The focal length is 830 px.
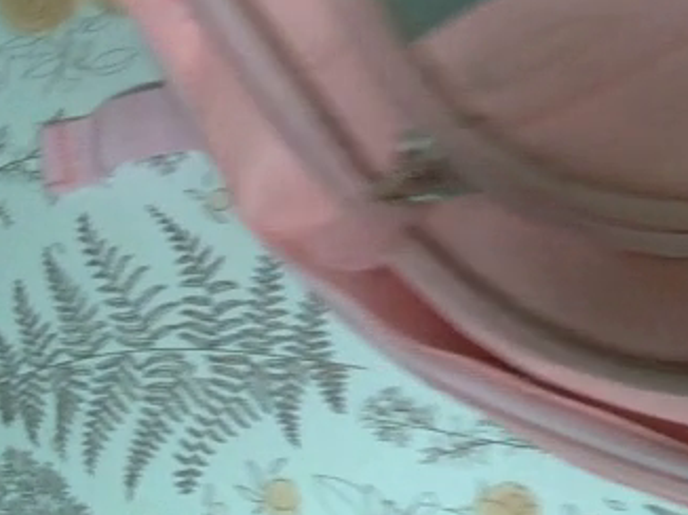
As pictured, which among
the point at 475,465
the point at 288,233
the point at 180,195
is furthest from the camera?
the point at 180,195

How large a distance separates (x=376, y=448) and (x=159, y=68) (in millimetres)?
150

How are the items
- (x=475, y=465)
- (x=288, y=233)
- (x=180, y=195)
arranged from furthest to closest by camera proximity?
(x=180, y=195), (x=475, y=465), (x=288, y=233)

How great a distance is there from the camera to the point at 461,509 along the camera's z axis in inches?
9.74

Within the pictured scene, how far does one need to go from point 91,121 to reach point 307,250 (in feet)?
0.470

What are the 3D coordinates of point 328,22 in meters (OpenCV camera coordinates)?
(-0.003, -0.043, 0.150)

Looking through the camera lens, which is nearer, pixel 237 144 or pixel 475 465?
pixel 237 144

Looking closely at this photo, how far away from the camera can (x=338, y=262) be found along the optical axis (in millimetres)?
187

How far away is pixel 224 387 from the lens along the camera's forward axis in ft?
0.909

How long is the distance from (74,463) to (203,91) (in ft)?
0.530

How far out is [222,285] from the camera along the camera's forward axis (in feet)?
0.915

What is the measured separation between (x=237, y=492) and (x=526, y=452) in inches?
3.82

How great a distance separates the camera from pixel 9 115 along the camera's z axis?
31.4 centimetres

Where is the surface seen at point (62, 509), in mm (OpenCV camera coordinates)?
(-102, 91, 298)

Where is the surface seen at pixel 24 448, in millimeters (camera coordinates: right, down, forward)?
(-118, 71, 305)

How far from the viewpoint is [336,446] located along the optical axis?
0.262 metres

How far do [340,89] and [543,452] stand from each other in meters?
0.135

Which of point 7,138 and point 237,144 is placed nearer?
point 237,144

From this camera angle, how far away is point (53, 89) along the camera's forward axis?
0.307 meters

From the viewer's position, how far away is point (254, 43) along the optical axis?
6.25 inches

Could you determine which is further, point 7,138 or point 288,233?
point 7,138

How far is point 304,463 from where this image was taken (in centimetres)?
26.6

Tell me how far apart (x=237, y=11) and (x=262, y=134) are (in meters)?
0.032
